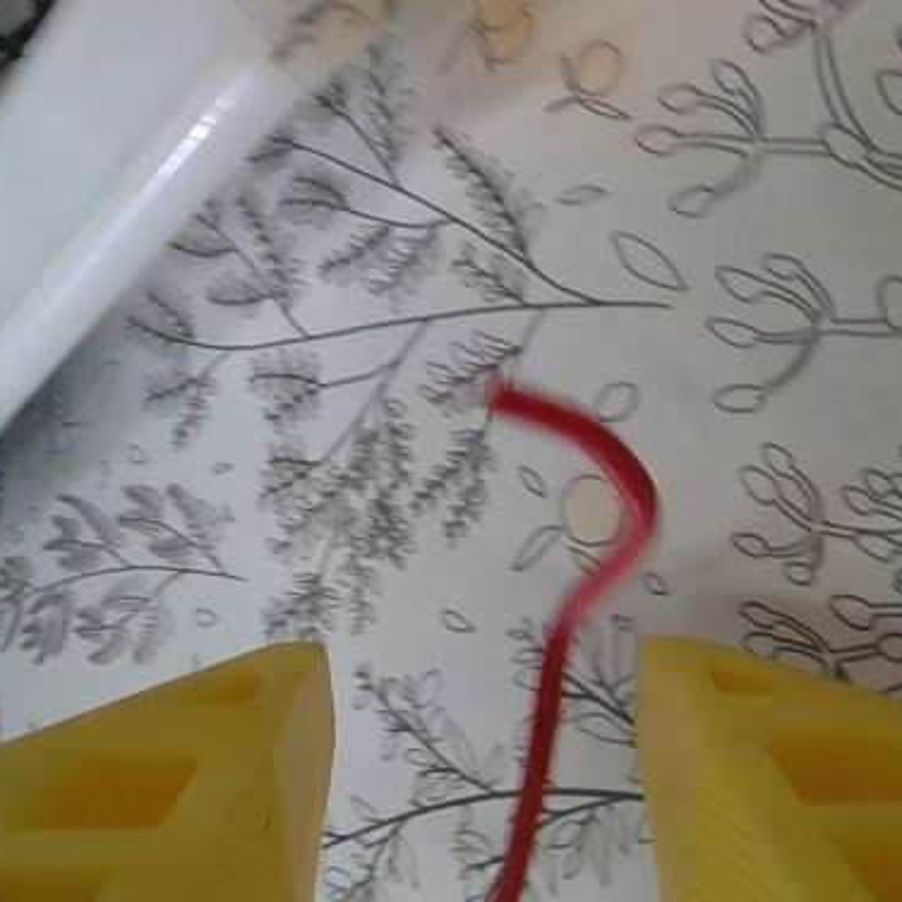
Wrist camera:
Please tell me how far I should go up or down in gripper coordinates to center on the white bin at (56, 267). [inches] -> It's 0.9 inches up.
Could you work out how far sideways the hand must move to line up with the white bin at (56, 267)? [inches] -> Should be 2.4 inches left.
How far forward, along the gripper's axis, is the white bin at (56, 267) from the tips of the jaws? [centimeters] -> Something like 5.8 centimeters.
